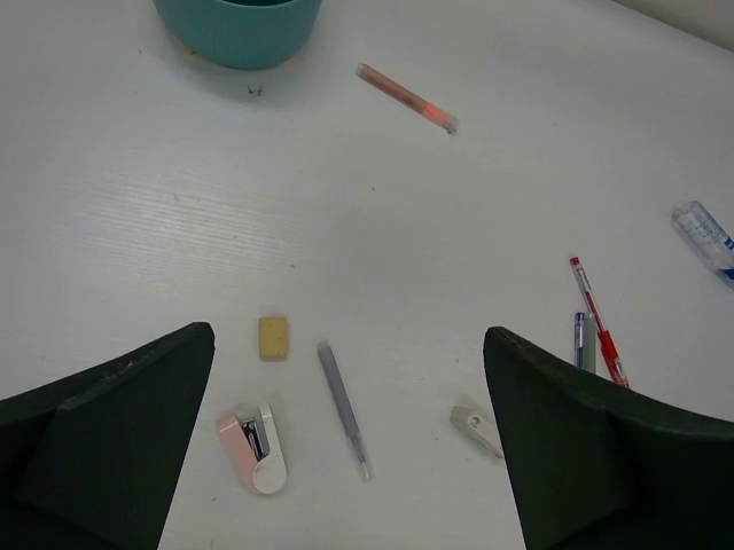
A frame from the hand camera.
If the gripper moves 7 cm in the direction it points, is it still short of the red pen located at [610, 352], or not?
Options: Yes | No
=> Yes
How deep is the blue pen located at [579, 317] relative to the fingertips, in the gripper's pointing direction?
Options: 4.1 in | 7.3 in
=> 7.3 in
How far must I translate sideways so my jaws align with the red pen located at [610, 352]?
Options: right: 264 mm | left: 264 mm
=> right: 264 mm
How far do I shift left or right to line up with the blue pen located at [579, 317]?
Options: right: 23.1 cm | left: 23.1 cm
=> right: 23.1 cm
